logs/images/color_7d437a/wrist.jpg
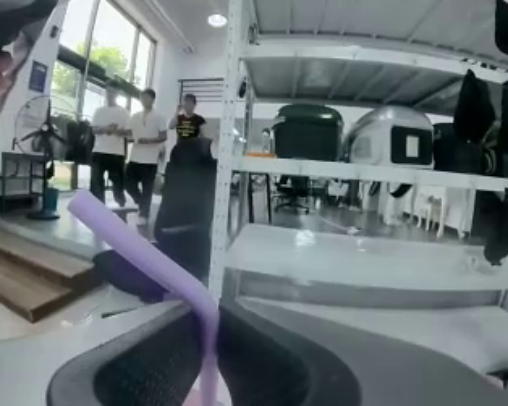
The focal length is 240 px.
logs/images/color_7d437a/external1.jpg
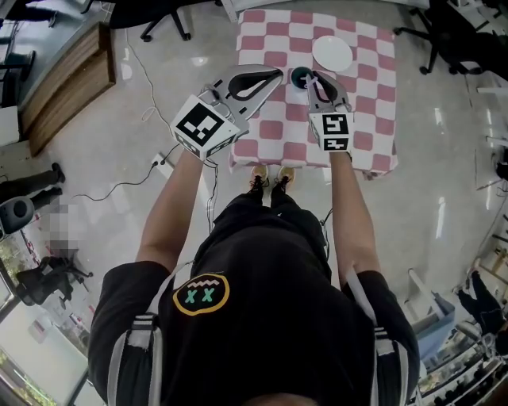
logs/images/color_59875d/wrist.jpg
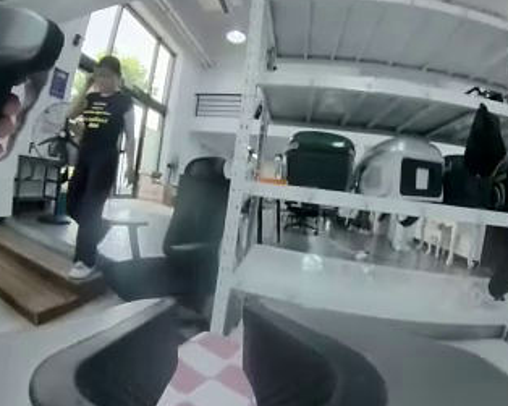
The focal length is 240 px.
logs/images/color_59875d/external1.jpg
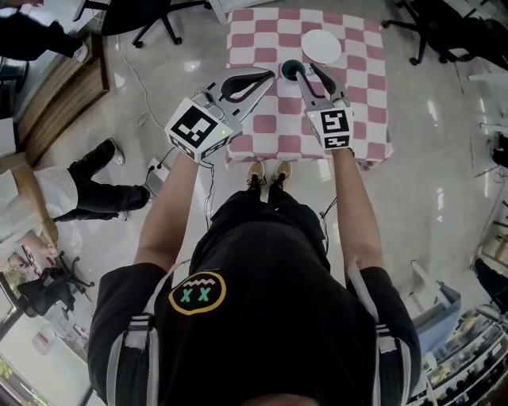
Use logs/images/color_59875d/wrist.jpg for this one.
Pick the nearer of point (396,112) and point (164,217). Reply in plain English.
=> Point (396,112) and point (164,217) differ in depth, and the closer of them is point (396,112).
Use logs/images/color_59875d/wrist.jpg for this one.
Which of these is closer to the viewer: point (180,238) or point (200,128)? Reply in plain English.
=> When point (180,238) and point (200,128) are compared by distance to the camera, the closer is point (180,238).
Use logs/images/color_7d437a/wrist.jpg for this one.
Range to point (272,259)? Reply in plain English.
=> Along the camera's viewing axis, point (272,259) is 0.93 metres out.
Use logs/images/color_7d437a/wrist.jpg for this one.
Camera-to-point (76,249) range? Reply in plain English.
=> Seen from the camera, point (76,249) lies at a depth of 1.65 metres.
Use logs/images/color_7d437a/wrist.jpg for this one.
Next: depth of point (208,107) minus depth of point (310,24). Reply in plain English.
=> Point (208,107) is farther from the camera than point (310,24) by 4.45 metres.
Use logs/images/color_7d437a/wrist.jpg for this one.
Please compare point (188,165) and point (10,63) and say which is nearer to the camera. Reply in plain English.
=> When point (188,165) and point (10,63) are compared by distance to the camera, the closer is point (10,63).
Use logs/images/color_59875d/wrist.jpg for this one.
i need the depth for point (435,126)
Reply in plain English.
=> The estimated depth of point (435,126) from the camera is 1.14 metres.
